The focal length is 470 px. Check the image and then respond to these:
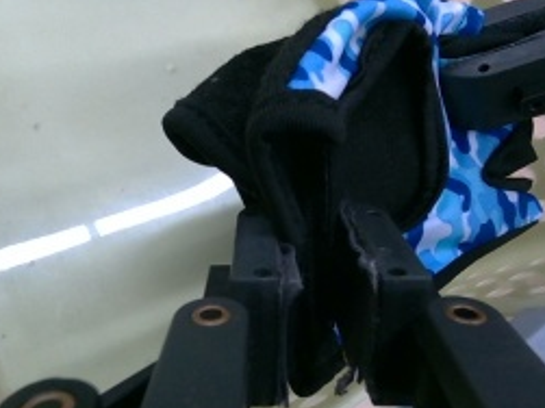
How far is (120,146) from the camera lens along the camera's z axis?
0.183 m

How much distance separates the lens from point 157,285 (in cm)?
17.0

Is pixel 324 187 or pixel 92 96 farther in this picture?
pixel 92 96

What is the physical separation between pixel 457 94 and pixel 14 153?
0.483 feet

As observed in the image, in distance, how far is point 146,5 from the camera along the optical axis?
21.2 centimetres

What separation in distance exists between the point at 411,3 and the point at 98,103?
0.422 feet

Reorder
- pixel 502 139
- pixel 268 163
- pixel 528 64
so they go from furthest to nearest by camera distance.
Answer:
pixel 502 139 > pixel 528 64 > pixel 268 163

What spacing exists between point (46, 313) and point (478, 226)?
137 mm

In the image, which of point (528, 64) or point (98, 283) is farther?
point (98, 283)

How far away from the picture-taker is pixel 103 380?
15.2cm

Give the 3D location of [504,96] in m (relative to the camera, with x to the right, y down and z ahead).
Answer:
(0.065, -0.030, 0.132)

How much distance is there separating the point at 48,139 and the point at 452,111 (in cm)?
13.9

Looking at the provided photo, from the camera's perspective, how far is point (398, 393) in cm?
7.2

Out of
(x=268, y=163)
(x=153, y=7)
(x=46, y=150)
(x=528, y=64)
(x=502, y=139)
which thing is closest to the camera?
(x=268, y=163)

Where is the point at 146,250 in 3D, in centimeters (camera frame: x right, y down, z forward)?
(-4.6, 1.7, 17.3)

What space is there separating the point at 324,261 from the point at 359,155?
0.093ft

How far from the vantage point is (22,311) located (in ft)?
0.489

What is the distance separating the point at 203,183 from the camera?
0.631 feet

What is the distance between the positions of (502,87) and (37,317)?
15.6 centimetres

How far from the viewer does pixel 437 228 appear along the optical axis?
12.5cm

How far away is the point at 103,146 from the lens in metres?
0.180

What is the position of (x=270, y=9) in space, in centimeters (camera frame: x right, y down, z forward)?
(-0.1, -10.1, 24.5)

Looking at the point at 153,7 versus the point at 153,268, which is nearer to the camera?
the point at 153,268
